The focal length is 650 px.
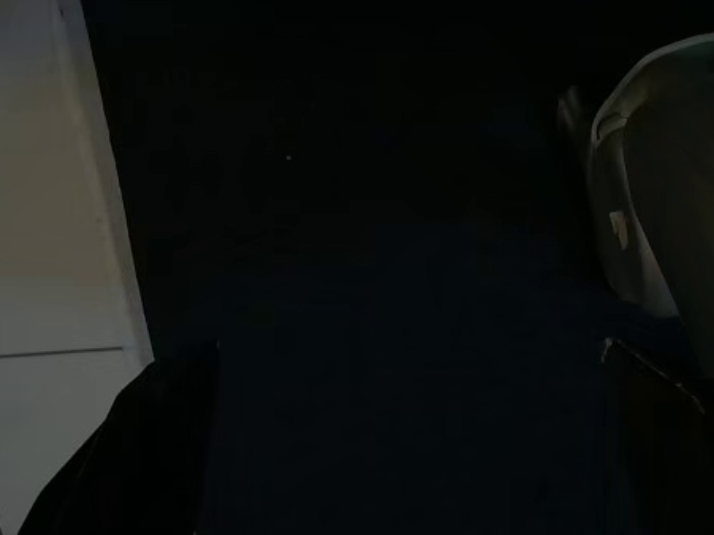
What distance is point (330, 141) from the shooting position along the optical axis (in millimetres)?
558

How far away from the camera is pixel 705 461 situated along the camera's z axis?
7.5 cm

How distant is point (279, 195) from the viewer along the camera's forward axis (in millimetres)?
572

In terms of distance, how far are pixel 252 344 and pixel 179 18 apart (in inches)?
11.33

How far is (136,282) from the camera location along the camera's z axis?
23.64 inches

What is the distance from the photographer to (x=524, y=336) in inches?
22.35

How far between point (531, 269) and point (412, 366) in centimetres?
13.7

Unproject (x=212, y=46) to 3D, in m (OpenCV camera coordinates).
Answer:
(-0.121, -0.187, 0.556)

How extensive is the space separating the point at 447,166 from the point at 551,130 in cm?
9.1

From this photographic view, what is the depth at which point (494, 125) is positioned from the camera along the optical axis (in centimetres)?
53.9

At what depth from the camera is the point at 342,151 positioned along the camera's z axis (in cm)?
55.8

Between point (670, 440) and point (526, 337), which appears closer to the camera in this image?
point (670, 440)

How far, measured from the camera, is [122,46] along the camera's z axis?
1.852 feet

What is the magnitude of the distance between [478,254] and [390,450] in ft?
0.666

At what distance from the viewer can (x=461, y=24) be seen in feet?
1.737

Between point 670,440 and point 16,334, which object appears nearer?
point 670,440

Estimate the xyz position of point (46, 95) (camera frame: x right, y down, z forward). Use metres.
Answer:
(-0.272, -0.151, 0.581)

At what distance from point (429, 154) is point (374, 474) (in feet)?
0.989

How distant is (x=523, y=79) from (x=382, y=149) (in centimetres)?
12.9

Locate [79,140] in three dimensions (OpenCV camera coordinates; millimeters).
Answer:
(-244, -112, 580)
